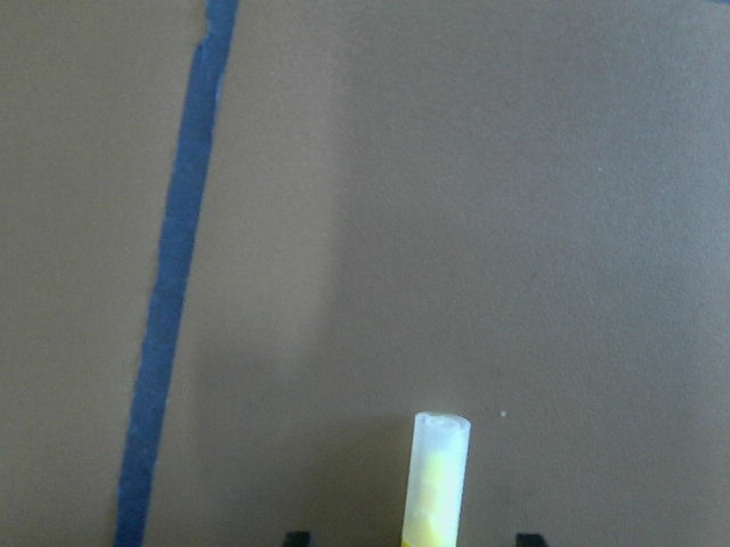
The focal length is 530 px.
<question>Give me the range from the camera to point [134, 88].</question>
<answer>About 15.2 cm</answer>
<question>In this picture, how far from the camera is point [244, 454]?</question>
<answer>About 15.8 cm</answer>
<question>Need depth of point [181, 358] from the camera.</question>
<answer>About 15.7 cm</answer>
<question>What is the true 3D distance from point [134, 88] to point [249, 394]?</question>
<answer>About 9.6 cm</answer>
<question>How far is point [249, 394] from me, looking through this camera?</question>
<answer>About 15.8 cm</answer>
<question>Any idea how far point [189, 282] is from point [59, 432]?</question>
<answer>About 6.0 cm</answer>
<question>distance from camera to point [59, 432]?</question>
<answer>About 15.7 cm</answer>
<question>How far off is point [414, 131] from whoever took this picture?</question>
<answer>About 15.4 cm</answer>
